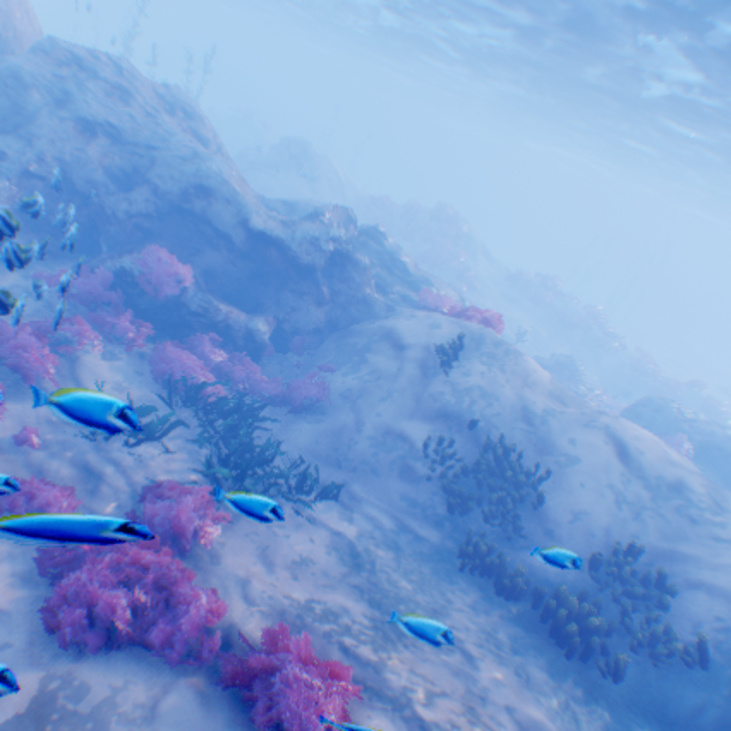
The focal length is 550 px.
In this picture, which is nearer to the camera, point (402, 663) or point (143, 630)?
point (143, 630)

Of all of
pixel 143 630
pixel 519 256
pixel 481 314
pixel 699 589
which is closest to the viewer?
pixel 143 630

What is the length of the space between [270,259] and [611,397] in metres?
21.5

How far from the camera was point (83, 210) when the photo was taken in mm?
13614

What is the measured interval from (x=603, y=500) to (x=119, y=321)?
10.9 meters

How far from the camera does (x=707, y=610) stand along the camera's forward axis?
955 centimetres

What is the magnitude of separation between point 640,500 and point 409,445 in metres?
4.71

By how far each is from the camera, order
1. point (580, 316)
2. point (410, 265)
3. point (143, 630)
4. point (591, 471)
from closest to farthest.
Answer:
point (143, 630) < point (591, 471) < point (410, 265) < point (580, 316)

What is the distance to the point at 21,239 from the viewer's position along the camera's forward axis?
41.0ft

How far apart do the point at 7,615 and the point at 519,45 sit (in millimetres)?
29546

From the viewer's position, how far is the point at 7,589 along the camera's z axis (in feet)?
21.3

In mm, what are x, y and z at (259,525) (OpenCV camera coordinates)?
(-1869, 2788, 9416)

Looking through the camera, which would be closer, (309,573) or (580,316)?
(309,573)

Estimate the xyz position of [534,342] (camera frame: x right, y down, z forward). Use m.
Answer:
(9.17, -1.28, 31.34)

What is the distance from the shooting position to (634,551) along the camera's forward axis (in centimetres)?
1038

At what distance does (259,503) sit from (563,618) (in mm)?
6865

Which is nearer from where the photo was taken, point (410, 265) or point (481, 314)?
point (481, 314)

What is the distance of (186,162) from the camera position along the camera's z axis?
48.3 feet

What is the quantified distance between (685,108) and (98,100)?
2438 cm

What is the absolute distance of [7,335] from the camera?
32.6 ft

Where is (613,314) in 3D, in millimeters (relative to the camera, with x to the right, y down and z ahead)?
(26740, -5538, 62759)

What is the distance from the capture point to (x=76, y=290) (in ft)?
40.8

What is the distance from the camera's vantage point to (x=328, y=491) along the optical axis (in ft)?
35.1
